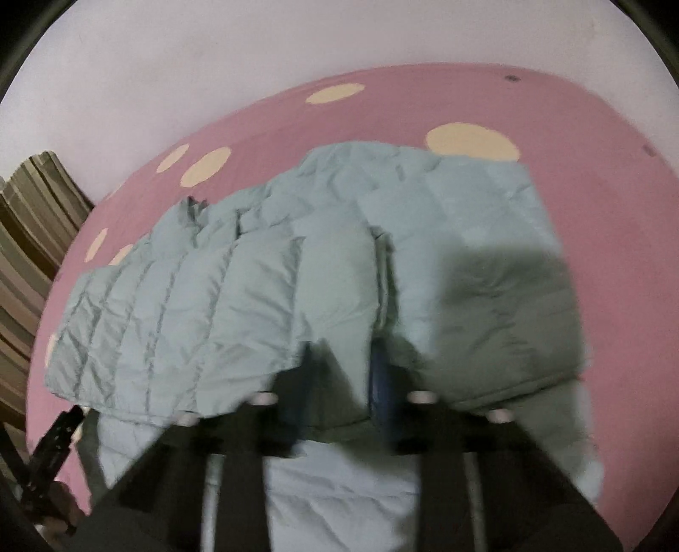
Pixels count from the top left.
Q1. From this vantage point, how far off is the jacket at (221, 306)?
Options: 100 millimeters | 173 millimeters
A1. 173 millimeters

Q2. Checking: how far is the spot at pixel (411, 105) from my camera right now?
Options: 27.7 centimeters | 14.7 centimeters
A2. 27.7 centimeters

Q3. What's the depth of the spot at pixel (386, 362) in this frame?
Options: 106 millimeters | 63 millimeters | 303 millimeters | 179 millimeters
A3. 106 millimeters

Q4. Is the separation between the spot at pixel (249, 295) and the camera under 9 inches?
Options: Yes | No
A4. Yes

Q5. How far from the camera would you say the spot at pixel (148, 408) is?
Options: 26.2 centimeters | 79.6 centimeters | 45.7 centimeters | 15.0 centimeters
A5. 15.0 centimeters

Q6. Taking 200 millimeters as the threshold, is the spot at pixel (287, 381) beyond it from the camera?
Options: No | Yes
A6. No

